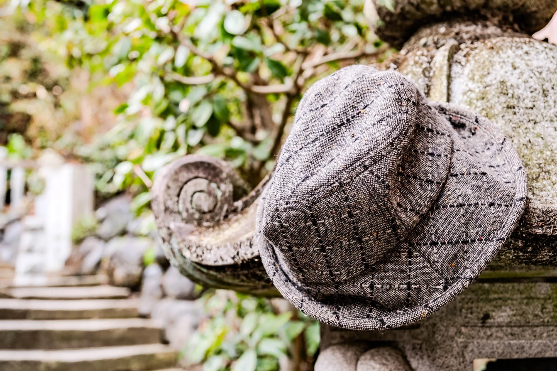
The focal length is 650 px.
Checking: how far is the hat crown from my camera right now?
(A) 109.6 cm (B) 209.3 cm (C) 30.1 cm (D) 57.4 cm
D
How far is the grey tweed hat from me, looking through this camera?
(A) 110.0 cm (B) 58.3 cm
B
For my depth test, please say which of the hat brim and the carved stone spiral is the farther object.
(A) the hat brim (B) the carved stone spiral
B
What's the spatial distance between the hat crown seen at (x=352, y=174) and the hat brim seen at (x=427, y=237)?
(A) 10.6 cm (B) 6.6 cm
A
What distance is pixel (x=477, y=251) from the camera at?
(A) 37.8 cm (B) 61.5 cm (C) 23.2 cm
B
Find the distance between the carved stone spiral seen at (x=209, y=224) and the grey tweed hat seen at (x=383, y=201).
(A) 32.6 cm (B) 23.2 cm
A
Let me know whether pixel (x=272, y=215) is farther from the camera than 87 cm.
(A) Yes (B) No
B
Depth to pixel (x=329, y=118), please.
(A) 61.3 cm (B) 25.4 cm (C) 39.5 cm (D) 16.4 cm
A
